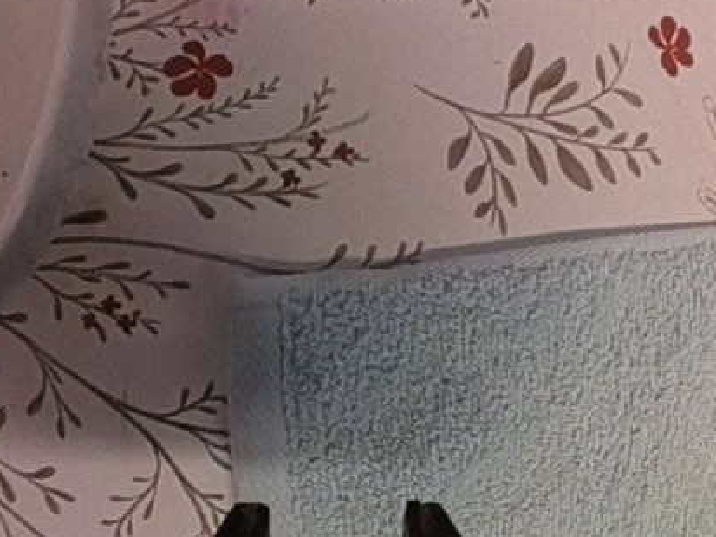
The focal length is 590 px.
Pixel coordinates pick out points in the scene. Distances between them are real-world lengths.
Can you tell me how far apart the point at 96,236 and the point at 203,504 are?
68mm

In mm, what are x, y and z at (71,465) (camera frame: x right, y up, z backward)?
(-68, -48, -125)

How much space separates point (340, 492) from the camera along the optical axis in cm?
13.5

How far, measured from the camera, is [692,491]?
151mm

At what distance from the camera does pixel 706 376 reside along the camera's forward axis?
0.148 meters

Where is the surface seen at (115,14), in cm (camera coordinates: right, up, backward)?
(-5.7, 5.9, -12.1)

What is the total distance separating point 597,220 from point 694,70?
0.057 m

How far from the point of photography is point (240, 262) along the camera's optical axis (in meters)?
0.129

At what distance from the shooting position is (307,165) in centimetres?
12.9

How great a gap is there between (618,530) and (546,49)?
133 millimetres

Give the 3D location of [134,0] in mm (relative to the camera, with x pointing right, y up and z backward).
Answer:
(-52, 62, -121)

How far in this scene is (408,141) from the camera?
13.2 centimetres

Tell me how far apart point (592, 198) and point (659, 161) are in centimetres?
2.5

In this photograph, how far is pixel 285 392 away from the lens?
0.432 ft

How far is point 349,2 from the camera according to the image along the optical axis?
12.9 cm

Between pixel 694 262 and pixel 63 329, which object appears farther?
pixel 694 262

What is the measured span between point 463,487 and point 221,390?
6.4 centimetres

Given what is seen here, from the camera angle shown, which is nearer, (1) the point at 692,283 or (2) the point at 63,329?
(2) the point at 63,329

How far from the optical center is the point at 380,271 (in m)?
0.133

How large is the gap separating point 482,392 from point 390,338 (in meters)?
0.027
